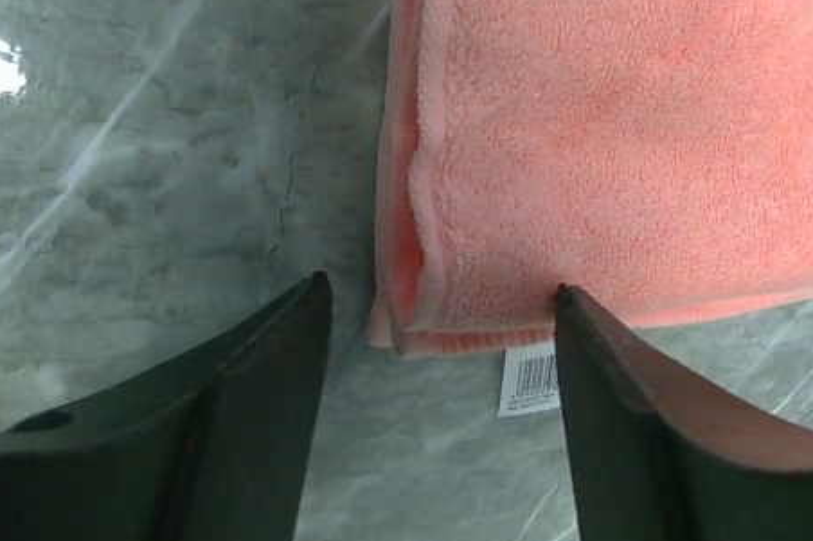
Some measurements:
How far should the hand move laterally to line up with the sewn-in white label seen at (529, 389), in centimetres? Right 2.3 centimetres.
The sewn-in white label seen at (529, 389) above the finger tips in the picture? No.
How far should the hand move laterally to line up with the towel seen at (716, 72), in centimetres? Right 6.2 centimetres.
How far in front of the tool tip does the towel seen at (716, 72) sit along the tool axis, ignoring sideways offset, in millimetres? About 47 millimetres.
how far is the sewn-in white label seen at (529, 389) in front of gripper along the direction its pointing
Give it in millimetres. About 7 millimetres.
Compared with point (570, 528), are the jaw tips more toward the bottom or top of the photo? Top.
